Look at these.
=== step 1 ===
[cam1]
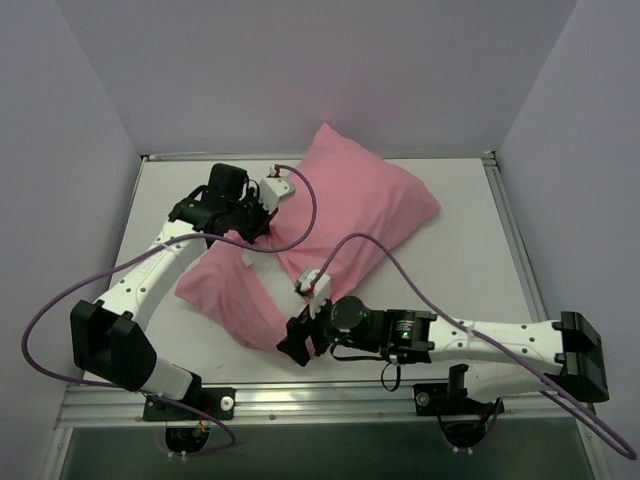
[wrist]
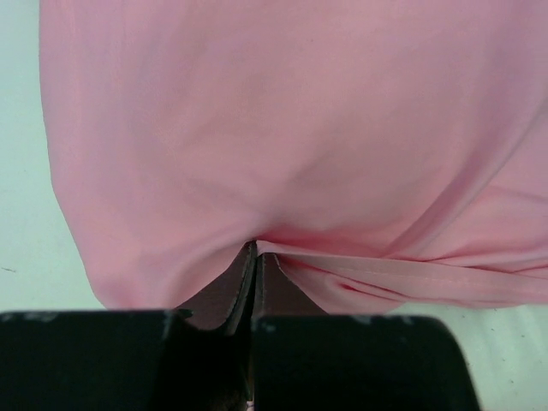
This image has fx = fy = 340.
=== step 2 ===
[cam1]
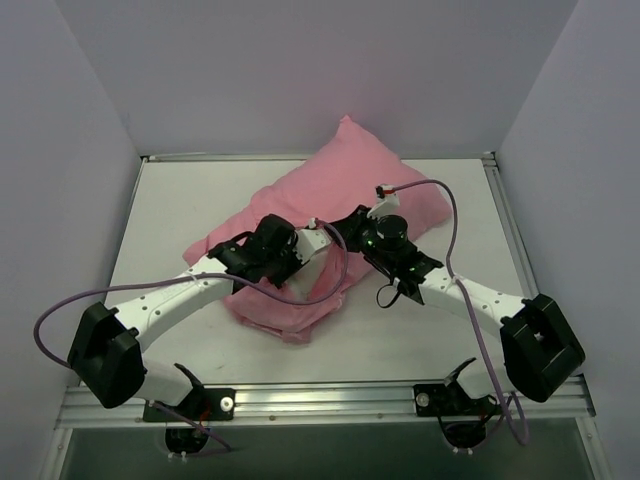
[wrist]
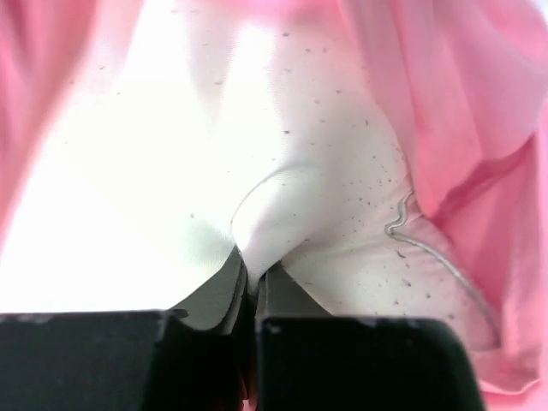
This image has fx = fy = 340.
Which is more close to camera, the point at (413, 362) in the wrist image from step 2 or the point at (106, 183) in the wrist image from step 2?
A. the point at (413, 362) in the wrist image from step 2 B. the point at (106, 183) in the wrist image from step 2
A
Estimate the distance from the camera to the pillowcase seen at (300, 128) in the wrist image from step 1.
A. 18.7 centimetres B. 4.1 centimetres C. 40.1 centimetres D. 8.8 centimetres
A
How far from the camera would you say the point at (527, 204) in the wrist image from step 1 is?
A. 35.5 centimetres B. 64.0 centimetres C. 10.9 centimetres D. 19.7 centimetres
D
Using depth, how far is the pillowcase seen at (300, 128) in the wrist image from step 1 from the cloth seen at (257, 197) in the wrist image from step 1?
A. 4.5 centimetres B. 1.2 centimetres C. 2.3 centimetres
A
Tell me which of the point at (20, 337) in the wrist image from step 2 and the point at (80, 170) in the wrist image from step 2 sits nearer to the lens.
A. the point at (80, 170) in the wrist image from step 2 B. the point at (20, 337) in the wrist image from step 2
B
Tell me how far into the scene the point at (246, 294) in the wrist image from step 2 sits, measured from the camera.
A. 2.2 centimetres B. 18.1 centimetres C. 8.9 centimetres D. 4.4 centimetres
C
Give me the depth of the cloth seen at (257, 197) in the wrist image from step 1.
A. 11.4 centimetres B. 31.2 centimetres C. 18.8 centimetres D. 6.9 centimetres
C
